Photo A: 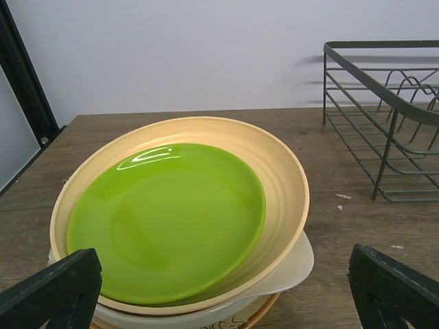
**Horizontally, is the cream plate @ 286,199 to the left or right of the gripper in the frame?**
Right.

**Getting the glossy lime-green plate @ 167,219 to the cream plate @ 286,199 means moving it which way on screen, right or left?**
Right.

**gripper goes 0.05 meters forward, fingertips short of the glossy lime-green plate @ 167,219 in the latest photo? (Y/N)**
Y.

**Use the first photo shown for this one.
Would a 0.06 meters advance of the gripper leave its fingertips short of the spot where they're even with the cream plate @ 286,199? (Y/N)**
Y.

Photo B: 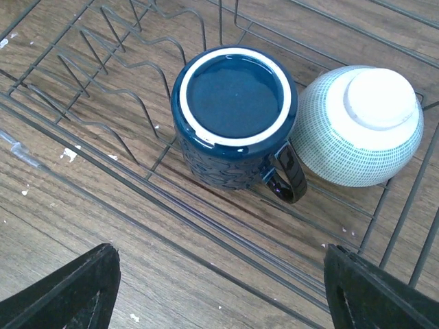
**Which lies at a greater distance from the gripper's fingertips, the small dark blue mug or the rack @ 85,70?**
The rack.

